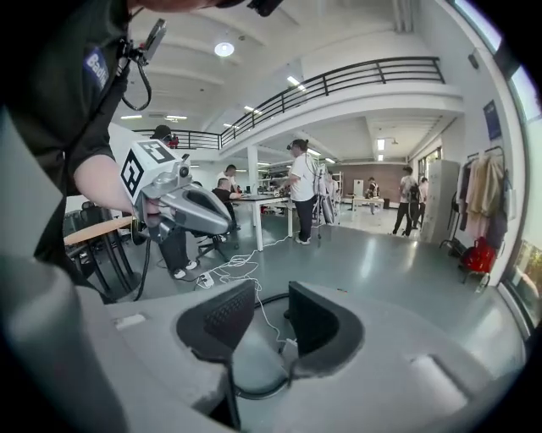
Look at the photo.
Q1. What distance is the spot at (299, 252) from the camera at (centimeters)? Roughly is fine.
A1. 170 centimeters from the camera.

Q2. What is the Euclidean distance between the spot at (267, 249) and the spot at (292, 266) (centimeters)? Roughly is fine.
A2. Approximately 54 centimeters.

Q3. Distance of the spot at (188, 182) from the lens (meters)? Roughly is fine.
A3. 0.21 meters or so.

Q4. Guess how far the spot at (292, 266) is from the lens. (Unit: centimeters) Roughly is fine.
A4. It's 138 centimeters away.

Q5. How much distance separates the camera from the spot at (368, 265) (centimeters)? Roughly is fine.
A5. About 127 centimeters from the camera.

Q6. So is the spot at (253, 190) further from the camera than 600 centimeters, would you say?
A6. no

